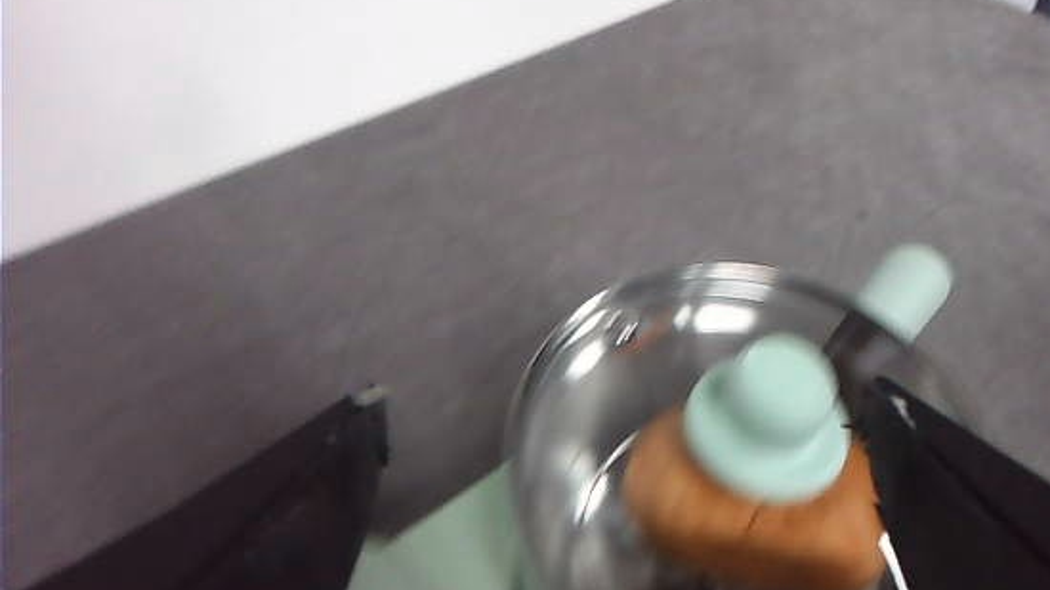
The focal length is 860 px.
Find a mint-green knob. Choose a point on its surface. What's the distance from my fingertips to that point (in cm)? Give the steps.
Where the fingertips would meet: pixel (632, 409), depth ≈ 12.3 cm
Mint-green knob: pixel (766, 421), depth ≈ 24.6 cm
Ahead = object depth − fingertip depth = 24.6 − 12.3 = 12.3 cm
Right of the fingertips ≈ 3.9 cm
Down from the fingertips ≈ 3.3 cm
Straight-line distance = √(ahead² + right² + down²) = √(12.3² + 3.9² + 3.3²) = 13.3 cm
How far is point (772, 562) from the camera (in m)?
0.265
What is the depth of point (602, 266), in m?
0.533
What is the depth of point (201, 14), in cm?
50.2
